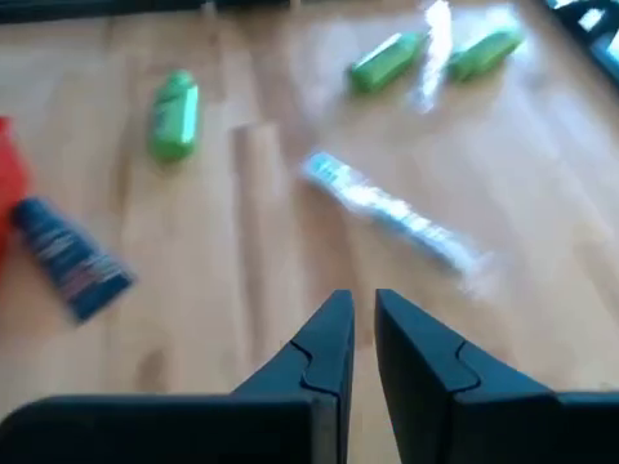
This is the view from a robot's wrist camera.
Input: Range to the spot at [480, 21]?
Output: around 19.9 in
Input: Range to the spot at [369, 232]?
Output: around 13.2 in
Input: Range to the spot at [170, 197]?
Output: around 14.0 in
Input: Range to the spot at [611, 111]?
Output: around 16.2 in
Input: Range to the spot at [58, 177]?
Output: around 14.6 in
Input: Range to the spot at [449, 93]?
Output: around 16.9 in
Input: Determine whether the spot at [74, 190] is positioned at a distance of less than 9.9 in from the camera.
Output: no
Input: Please determine how far apart the spot at [74, 190] and the spot at [611, 111] are.
Output: around 20.6 in
